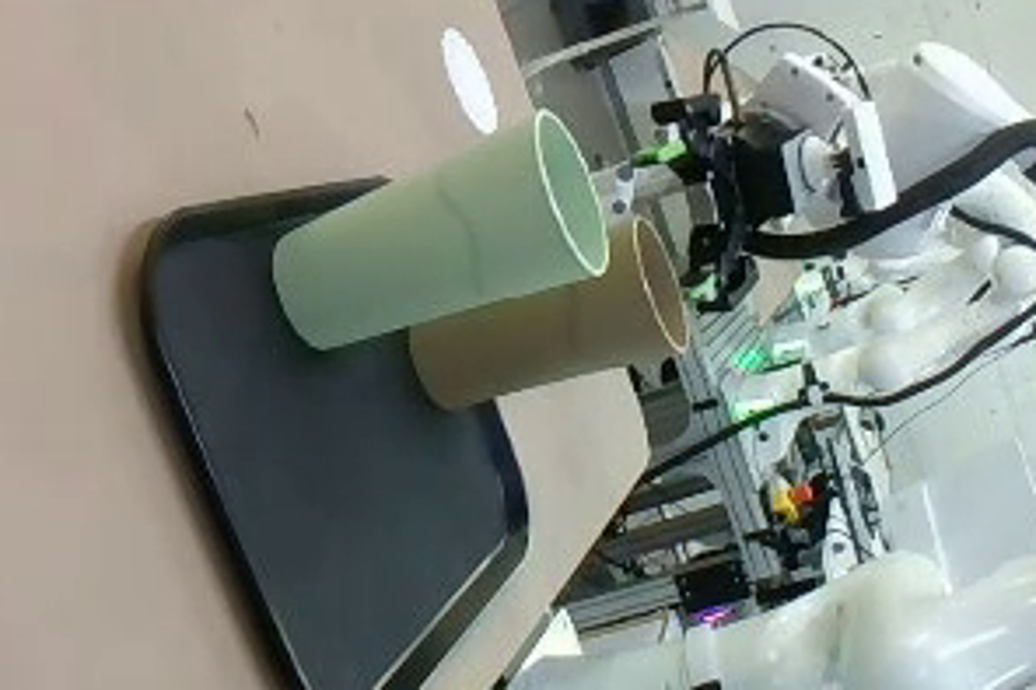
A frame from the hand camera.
Give the true size of the mint cup at (502, 222) along its longest axis.
~6.7 inches
check: width of the mint cup at (502, 222) < 1 inch? (Y/N)
N
Does the mint cup at (502, 222) or the tan cup at (603, 323) sit farther from the camera?
the tan cup
